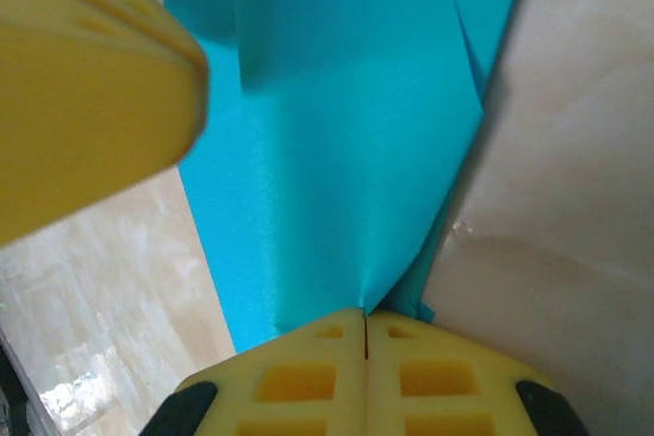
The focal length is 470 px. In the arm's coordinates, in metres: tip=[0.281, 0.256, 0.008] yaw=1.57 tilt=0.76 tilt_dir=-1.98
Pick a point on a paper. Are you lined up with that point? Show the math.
Paper: pixel (338, 101)
Spot straight below the gripper: (369, 329)
Offset right in the picture: about -0.003 m
Offset up in the picture: about 0.046 m
Picture right, in the arm's axes = (cos(yaw), sin(yaw)) = (cos(1.57), sin(1.57)) = (0.001, 1.000)
Picture up, in the arm's axes = (-sin(yaw), cos(yaw)) = (-1.000, 0.001)
Move = offset right * picture right + offset up * picture up = -0.003 * (0.001, 1.000) + 0.046 * (-1.000, 0.001) = (-0.046, -0.003) m
Target = tip + move = (0.281, 0.256) + (-0.046, -0.003) = (0.235, 0.253) m
Length of the move = sqrt((-0.046)^2 + (-0.003)^2) = 0.046 m
Lined up (within 0.02 m)? 0.046 >= 0.02, so no
